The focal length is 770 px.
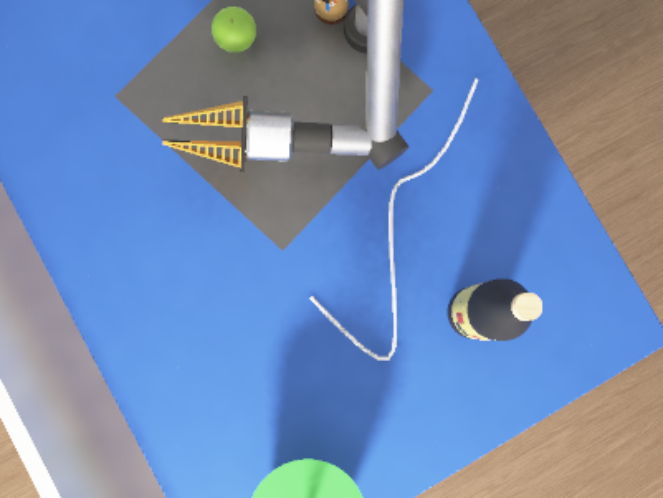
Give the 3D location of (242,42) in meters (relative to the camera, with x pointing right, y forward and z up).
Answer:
(-0.128, 1.115, 0.299)

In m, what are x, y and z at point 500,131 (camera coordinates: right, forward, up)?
(0.255, 1.155, 0.178)

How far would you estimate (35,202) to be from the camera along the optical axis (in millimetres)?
1131

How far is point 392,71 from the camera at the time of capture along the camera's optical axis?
939mm

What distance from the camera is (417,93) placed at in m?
1.159

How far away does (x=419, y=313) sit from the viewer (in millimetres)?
1125

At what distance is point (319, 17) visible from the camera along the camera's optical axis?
1.156m

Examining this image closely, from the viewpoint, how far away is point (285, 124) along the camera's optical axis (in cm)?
100.0

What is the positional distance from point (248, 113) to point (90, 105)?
286mm

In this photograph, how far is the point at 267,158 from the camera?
1.016 m

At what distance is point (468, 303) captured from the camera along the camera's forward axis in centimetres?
97.0

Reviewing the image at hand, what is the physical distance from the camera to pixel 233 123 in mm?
1000

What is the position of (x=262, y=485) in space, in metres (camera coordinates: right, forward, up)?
(-0.085, 0.966, -0.291)
